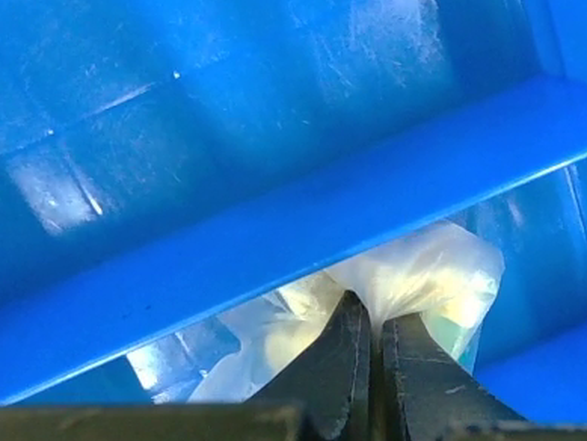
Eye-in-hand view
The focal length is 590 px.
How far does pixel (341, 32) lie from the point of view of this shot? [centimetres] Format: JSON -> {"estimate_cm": 14.8}
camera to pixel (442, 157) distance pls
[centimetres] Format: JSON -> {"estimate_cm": 12.8}
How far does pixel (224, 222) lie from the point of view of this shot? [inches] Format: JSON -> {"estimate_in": 6.1}
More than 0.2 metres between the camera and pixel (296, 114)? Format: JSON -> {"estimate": false}
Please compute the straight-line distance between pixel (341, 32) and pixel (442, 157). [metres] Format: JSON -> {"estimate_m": 0.044}
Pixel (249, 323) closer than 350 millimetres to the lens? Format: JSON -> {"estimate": true}
